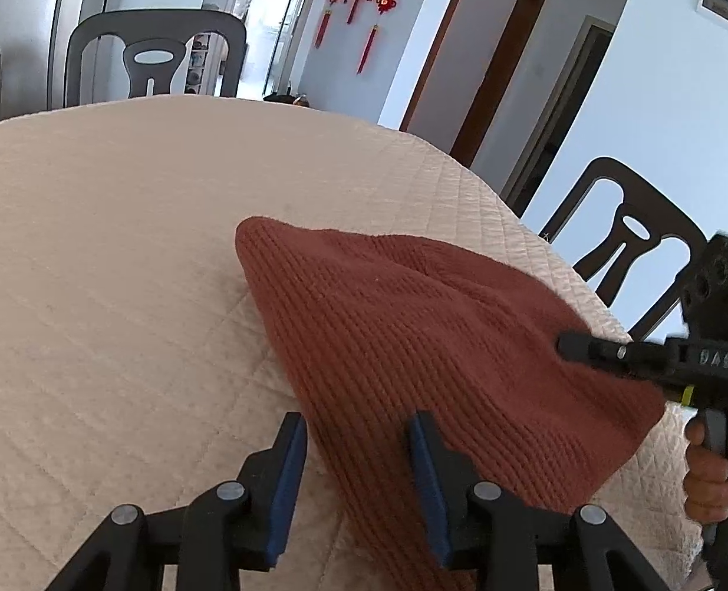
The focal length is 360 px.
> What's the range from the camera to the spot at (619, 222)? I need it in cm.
About 71.0 centimetres.
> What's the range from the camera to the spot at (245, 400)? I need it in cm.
About 15.4 centimetres.
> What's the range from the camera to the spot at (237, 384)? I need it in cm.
About 15.9 centimetres.
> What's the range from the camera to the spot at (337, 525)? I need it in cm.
About 12.2 centimetres.
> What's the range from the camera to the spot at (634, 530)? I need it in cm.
About 15.3 centimetres.
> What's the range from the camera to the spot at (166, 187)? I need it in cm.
About 26.8 centimetres.
